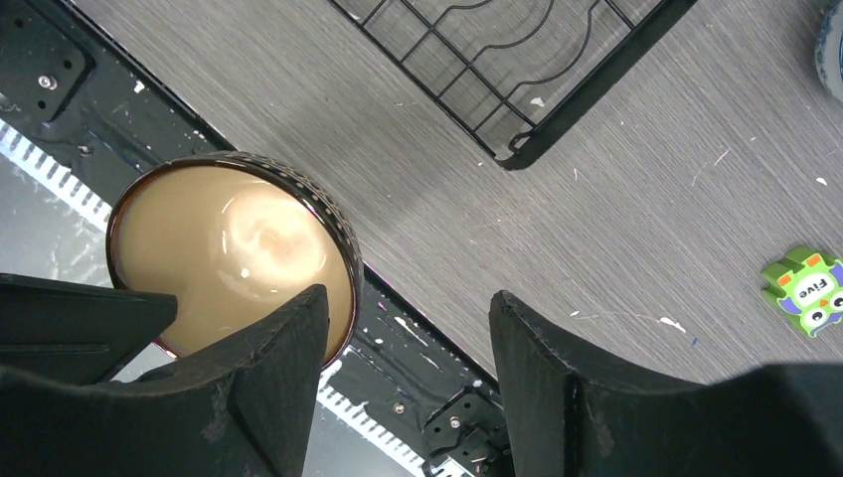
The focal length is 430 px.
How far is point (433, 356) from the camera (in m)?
0.40
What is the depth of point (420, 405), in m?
0.41
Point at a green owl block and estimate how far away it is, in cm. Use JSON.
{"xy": [810, 288], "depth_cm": 34.7}
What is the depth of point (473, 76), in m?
0.32
